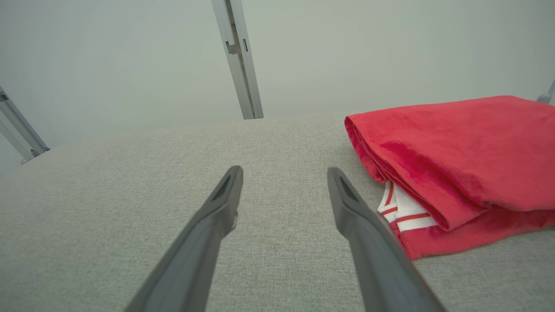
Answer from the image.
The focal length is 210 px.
Can you see whether the spot at pixel (488, 68) or the spot at pixel (250, 300) is farther from the camera?

spot at pixel (488, 68)

Can you see whether the spot at pixel (310, 105) or the spot at pixel (513, 235) is farther from the camera?

spot at pixel (310, 105)

Can you see whether the spot at pixel (295, 98) or the spot at pixel (388, 253) is farther from the camera?

spot at pixel (295, 98)

Depth reading at the spot at pixel (306, 29) (centimetres)? Just the number.

61.9

In three-dimensional space, how far apart are the spot at pixel (295, 98) and the spot at pixel (310, 105) (centimetres)? Just the number.

5.9

